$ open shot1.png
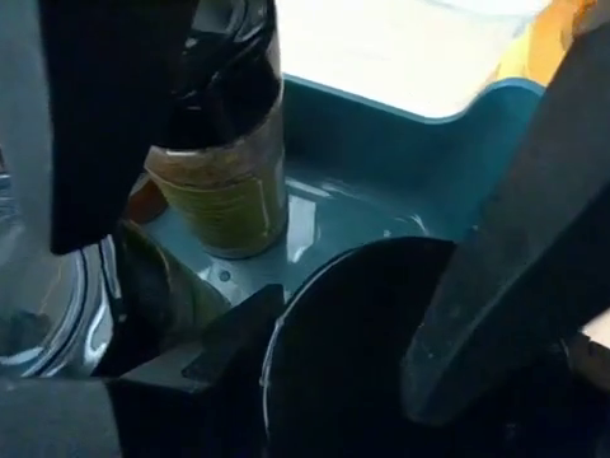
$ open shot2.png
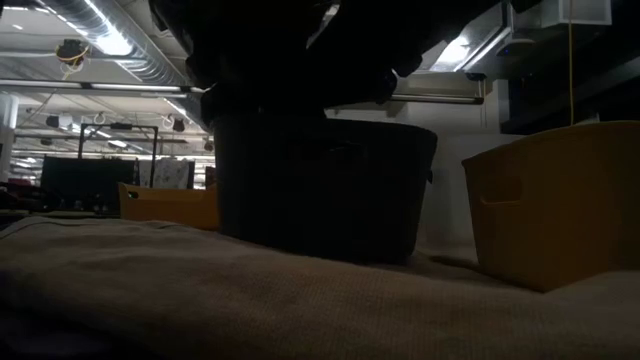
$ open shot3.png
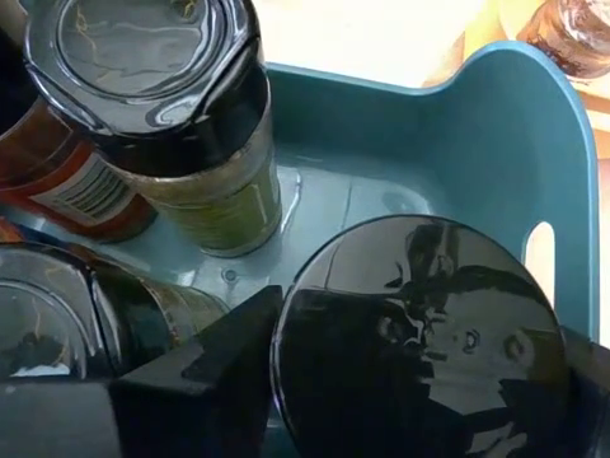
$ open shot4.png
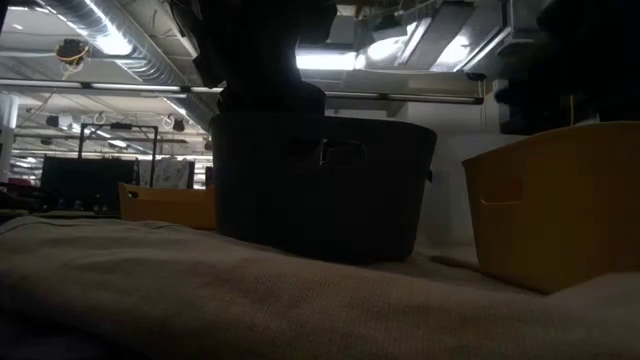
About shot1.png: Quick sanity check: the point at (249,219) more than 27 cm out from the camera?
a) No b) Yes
a

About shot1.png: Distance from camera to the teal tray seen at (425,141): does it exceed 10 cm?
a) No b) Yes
b

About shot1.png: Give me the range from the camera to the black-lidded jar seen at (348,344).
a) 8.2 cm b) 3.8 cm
a

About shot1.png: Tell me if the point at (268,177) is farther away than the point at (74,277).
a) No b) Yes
b

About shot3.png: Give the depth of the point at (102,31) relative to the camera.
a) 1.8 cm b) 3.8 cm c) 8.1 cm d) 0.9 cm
c

